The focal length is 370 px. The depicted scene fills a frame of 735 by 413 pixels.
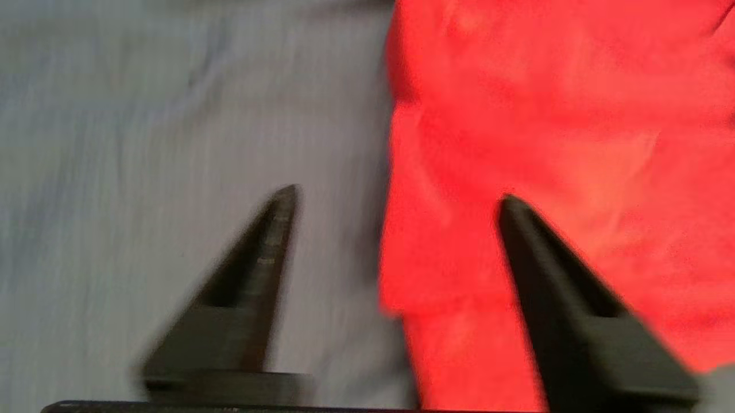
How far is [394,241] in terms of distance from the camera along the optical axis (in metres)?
0.187

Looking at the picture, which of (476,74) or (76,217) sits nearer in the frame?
(76,217)

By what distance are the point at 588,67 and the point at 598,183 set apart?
7.6cm

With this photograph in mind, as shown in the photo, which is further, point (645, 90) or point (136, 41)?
point (645, 90)

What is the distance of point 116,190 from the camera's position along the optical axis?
16.8 centimetres

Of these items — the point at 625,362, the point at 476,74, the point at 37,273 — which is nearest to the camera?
the point at 625,362

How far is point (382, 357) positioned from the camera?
0.199 m

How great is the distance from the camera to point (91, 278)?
164 mm

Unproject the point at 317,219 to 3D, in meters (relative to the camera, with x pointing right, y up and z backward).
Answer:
(-0.026, -0.004, -0.192)

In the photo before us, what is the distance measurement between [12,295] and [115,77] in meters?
0.106

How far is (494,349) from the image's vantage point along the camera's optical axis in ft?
0.657

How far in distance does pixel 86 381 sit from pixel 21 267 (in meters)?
0.057

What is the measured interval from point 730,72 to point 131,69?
36.7 centimetres

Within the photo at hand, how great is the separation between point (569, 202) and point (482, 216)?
0.192 feet

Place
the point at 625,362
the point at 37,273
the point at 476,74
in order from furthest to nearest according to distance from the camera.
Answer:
the point at 476,74, the point at 37,273, the point at 625,362

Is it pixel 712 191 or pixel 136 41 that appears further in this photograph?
pixel 712 191

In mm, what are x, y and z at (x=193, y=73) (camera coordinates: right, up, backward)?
(-86, 69, -184)

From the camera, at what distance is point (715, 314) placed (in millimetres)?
226

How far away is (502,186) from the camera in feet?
0.685

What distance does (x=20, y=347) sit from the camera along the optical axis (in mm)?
156

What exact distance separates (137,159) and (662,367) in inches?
7.81

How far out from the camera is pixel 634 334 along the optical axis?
0.073m

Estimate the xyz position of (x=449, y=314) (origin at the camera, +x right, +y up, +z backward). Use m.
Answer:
(0.043, -0.055, -0.197)
